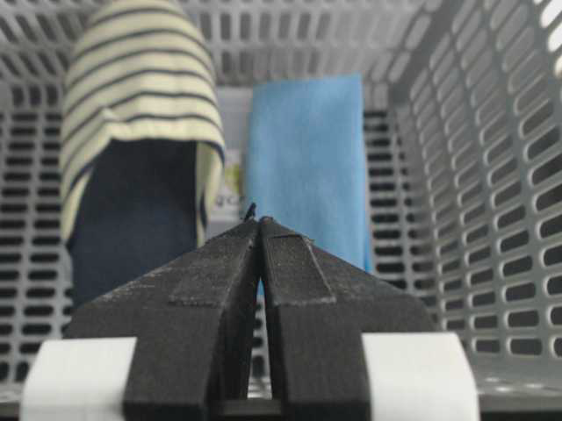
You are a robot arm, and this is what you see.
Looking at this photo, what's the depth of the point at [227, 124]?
39.6 cm.

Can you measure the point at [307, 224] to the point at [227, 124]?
9.9 cm.

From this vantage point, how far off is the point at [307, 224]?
35.0 cm.

